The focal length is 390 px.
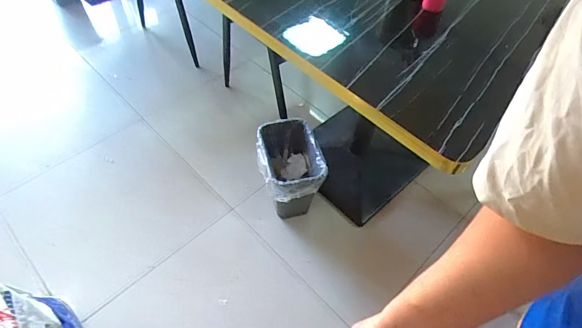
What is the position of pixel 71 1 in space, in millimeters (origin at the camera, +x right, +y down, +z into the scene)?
(-1081, -801, 1900)

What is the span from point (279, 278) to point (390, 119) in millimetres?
715

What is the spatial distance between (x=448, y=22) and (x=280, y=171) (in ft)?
2.207

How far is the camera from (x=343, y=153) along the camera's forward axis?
147.6cm

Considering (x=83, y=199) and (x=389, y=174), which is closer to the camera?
(x=83, y=199)

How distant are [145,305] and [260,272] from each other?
347 mm

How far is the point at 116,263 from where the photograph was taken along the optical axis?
1213 millimetres

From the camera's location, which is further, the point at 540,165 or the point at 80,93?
the point at 80,93

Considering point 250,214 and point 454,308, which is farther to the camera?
point 250,214

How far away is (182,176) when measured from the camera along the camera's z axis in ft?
4.562

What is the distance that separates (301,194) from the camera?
115.9cm

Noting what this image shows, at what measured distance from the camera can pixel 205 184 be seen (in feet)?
4.510

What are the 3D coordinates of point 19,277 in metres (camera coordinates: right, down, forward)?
(-0.816, 0.342, 1.159)

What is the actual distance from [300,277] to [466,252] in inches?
34.01

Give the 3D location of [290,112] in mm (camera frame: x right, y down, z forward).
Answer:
(-1, -247, 1837)

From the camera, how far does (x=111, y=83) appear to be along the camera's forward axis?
5.224ft

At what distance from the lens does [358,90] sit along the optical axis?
1.010 meters

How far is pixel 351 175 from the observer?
1.485 metres

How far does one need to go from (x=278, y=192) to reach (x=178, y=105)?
683 millimetres

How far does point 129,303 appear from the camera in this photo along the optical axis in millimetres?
1125

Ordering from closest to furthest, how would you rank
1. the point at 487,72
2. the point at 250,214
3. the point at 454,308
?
the point at 454,308
the point at 487,72
the point at 250,214

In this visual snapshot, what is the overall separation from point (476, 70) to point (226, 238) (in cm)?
87.5

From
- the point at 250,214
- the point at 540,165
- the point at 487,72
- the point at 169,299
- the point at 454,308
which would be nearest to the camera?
the point at 540,165
